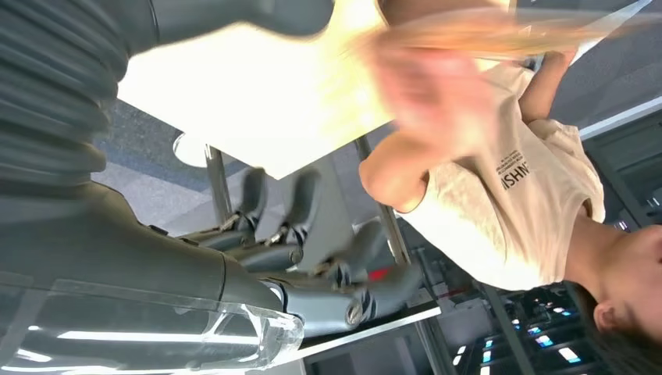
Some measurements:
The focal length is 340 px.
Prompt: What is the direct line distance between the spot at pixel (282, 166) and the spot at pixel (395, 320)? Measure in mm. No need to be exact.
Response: 494

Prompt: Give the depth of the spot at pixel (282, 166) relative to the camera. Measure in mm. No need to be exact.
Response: 568

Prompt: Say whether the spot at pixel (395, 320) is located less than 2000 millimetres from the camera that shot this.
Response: yes

